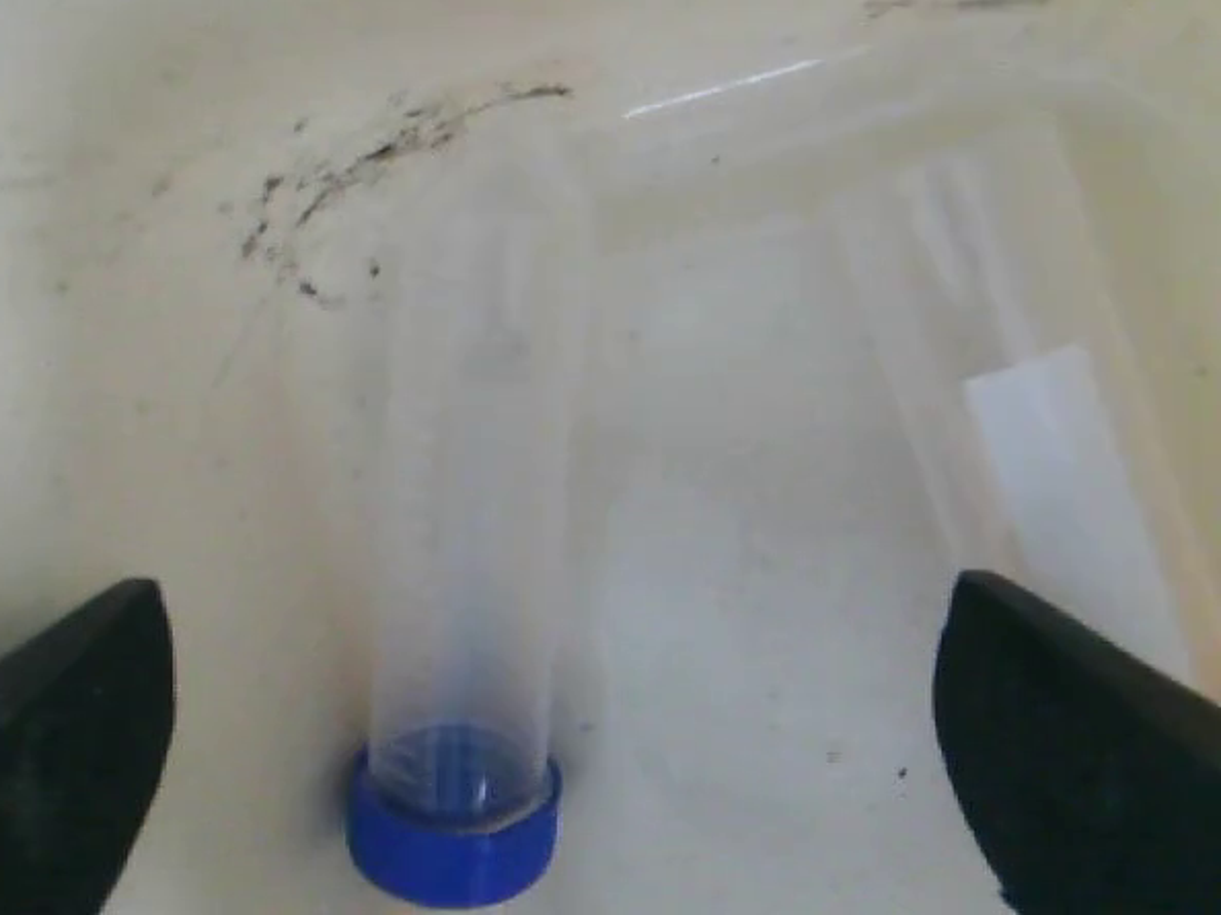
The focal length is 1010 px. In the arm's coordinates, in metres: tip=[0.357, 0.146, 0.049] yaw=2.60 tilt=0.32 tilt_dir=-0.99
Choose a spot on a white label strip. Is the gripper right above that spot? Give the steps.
White label strip: pixel (1057, 463)
Where the gripper would land: (627, 528)
Offset right in the picture ≈ 0.061 m
Offset up in the picture ≈ 0.016 m
Picture right, in the arm's axes = (cos(yaw), sin(yaw)) = (cos(2.60), sin(2.60)) = (-0.857, 0.516)
Picture up, in the arm's axes = (-sin(yaw), cos(yaw)) = (-0.516, -0.857)
Move = offset right · picture right + offset up · picture up = 0.061 · (-0.857, 0.516) + 0.016 · (-0.516, -0.857) = (-0.061, 0.018) m
New position = tip + move = (0.357, 0.146) + (-0.061, 0.018) = (0.296, 0.164) m
Length of the move = √((-0.061)² + 0.018²) = 0.064 m
Lined up (within 0.02 m)? 0.064 ≥ 0.02, so no
